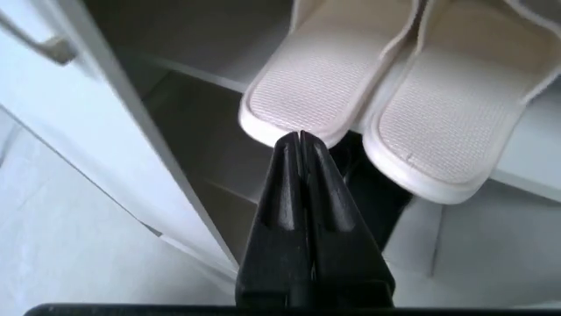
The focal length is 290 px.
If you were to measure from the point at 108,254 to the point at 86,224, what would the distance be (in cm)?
13.1

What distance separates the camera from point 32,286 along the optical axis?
0.775m

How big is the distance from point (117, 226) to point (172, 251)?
7.96 inches

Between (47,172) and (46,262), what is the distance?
318 millimetres

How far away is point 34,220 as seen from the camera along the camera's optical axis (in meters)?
0.870

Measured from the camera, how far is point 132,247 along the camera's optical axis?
0.796 meters

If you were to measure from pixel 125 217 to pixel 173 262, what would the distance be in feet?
0.713

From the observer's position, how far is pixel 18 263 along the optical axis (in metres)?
0.810

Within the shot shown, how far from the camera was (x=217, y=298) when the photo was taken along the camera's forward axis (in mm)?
712

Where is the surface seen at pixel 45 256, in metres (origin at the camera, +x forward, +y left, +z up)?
(0.811, 0.658, -0.282)

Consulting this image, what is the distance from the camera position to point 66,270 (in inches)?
30.88

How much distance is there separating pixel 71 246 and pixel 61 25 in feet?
2.711

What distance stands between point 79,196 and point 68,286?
0.886 feet

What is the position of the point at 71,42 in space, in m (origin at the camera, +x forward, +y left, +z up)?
(0.219, 0.158, 0.087)

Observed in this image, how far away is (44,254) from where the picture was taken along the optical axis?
0.814 metres

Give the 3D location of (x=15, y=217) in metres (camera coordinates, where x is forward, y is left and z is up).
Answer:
(0.885, 0.808, -0.186)

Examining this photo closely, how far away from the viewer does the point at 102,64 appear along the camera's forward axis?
0.768 ft

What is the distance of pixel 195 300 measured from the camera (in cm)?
72.2
